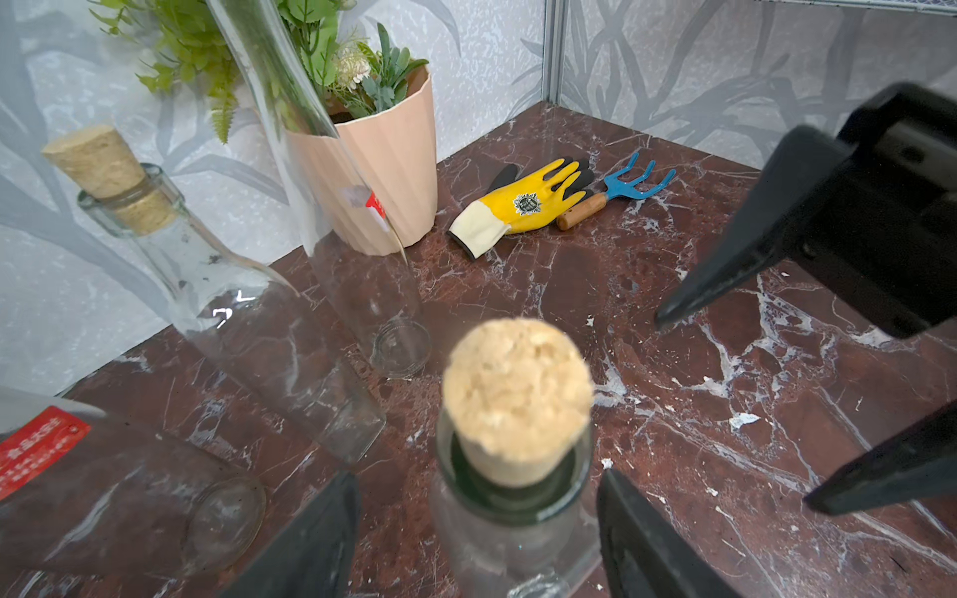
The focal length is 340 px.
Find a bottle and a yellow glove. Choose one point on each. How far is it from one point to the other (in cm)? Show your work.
Bottle: pixel (240, 312), depth ≈ 17.6 cm
Yellow glove: pixel (520, 208), depth ≈ 49.3 cm
Offset across the image ≈ 22.8 cm
Depth offset = 49.3 − 17.6 = 31.7 cm
Distance = √(offset across the image² + depth offset²) = √(22.8² + 31.7²) = 39.0 cm
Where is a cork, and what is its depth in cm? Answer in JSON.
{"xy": [91, 152], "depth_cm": 12.0}
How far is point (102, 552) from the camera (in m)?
0.19
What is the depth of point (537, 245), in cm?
46.7
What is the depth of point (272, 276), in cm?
19.1
